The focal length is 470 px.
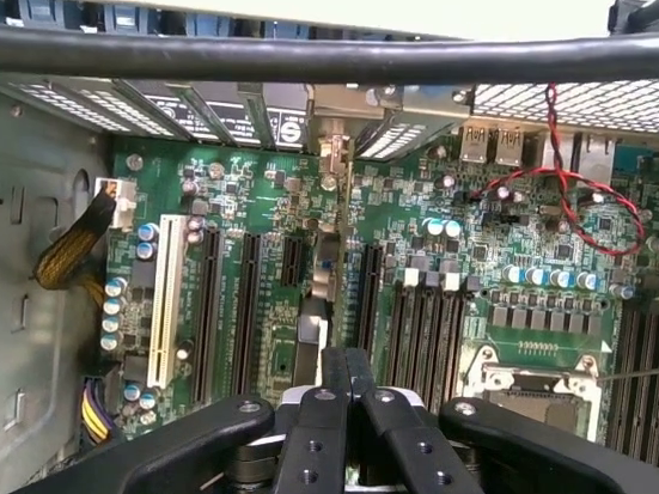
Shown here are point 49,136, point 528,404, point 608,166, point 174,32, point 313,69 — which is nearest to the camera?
point 313,69

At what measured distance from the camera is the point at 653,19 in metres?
0.10

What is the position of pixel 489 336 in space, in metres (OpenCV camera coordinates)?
(0.085, 0.047, 0.253)

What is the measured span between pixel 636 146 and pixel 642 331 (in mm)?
99

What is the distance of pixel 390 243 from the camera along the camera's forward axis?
247 millimetres

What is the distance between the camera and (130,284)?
0.778ft

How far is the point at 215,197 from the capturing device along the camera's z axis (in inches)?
9.46

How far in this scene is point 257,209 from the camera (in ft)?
0.79

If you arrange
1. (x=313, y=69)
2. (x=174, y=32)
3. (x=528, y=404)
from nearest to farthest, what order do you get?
(x=313, y=69), (x=174, y=32), (x=528, y=404)

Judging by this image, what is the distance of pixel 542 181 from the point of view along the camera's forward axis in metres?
0.25

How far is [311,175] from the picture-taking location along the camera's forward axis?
24.3 centimetres

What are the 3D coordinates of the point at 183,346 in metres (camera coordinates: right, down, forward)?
(-0.074, 0.050, 0.236)

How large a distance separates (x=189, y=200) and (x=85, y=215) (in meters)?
0.07

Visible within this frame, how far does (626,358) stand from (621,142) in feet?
0.38

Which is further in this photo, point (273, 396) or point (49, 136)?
point (273, 396)

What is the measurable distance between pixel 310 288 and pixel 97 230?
10.6 centimetres

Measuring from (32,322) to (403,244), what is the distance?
17.5 centimetres

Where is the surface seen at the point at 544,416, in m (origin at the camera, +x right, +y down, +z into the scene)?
(0.115, 0.091, 0.258)

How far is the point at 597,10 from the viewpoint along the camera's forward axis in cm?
9.5

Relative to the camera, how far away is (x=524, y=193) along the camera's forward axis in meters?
0.25

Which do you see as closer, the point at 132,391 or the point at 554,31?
the point at 554,31

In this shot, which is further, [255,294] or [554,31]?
[255,294]

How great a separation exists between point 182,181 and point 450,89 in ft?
0.50
